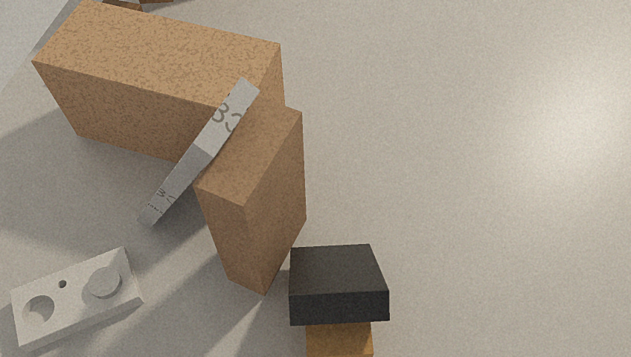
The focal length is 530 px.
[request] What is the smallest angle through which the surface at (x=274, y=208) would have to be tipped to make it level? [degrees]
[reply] 90
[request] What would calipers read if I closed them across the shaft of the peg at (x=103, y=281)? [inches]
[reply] 0.9
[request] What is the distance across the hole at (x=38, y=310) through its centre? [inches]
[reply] 0.9
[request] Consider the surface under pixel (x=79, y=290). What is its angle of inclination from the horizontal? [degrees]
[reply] 0
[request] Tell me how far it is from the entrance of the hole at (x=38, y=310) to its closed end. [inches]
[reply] 0.4
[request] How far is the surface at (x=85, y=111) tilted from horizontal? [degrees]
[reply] 90
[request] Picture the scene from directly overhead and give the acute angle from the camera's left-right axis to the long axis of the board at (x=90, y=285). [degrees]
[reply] 25
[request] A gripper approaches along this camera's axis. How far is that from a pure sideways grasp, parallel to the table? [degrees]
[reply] 57
